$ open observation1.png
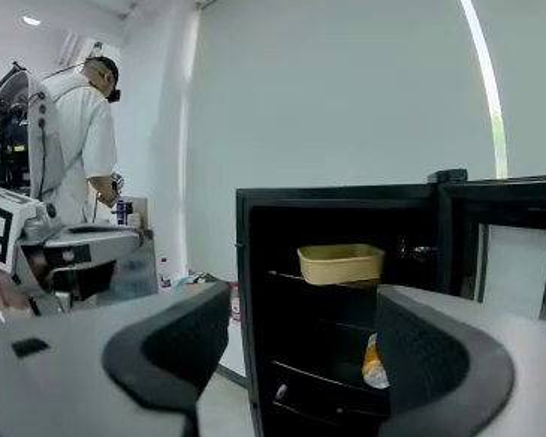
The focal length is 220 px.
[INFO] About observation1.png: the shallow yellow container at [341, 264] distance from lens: 38.4cm.
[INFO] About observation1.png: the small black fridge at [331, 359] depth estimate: 61.8cm.
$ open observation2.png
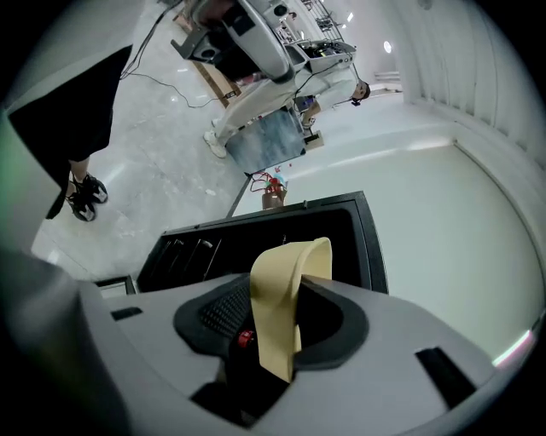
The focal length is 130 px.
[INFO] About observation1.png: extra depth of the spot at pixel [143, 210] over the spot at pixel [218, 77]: 18.9cm.
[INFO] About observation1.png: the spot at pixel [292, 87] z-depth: 96.8cm.
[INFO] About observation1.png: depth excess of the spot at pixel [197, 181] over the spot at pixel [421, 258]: 113.1cm.
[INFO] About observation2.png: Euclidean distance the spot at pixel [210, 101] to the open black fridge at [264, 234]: 179.9cm.
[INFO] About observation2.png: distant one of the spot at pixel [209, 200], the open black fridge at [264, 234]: The spot at pixel [209, 200].
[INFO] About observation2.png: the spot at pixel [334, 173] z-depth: 117.6cm.
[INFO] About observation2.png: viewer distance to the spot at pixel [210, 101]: 115.9cm.
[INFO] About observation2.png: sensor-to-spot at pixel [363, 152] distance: 105.4cm.
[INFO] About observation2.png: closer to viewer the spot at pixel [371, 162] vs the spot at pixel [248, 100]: The spot at pixel [248, 100].
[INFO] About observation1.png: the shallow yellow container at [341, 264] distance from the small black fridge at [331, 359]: 41.8cm.
